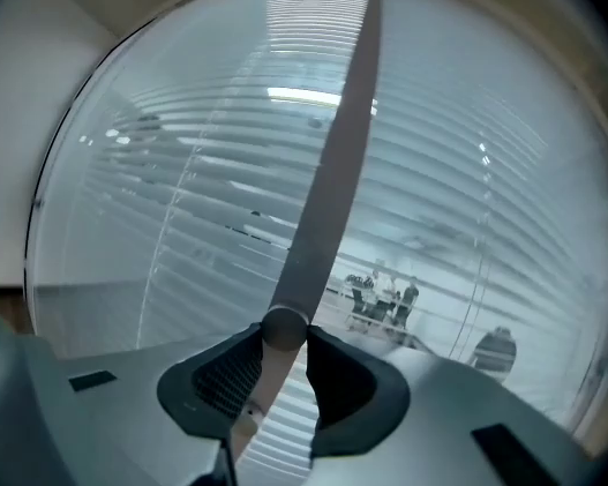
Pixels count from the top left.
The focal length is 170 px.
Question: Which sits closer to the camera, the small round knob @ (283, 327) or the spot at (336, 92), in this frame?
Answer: small round knob @ (283, 327)

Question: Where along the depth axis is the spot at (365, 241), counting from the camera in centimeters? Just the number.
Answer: 12.4

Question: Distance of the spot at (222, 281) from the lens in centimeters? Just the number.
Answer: 13.6

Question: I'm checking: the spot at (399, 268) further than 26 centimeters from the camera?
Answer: Nope.

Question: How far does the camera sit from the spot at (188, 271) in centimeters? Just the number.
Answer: 14.1

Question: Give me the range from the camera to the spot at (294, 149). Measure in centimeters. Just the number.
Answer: 14.2

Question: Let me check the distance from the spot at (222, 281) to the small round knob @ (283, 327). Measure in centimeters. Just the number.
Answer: 6.7

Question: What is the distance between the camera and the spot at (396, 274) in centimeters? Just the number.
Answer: 12.1

